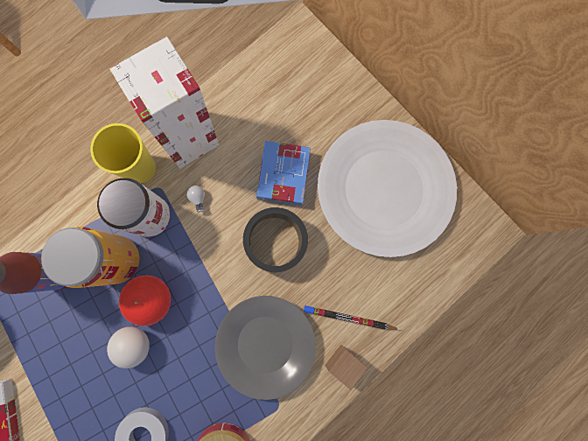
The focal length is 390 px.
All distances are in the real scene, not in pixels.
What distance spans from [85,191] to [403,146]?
50.8 centimetres

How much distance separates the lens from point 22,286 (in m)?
0.45

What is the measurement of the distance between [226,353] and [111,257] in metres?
0.22

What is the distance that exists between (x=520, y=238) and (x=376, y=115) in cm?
29.6

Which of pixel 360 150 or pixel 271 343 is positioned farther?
pixel 360 150

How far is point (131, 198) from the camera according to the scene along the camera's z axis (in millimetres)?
475

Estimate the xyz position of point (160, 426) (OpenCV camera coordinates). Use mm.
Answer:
(-190, 292, 540)

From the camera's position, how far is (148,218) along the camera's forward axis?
0.49m

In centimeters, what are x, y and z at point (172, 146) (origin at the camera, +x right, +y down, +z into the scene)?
(-16.4, -10.0, 51.5)

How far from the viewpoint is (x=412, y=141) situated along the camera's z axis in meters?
0.63

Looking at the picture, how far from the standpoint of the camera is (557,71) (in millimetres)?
423

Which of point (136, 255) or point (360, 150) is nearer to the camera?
point (136, 255)

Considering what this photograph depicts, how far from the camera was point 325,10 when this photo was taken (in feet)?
2.14

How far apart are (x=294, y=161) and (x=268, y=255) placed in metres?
0.15

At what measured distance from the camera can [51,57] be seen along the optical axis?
1.30m

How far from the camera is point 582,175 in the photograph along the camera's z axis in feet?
1.62
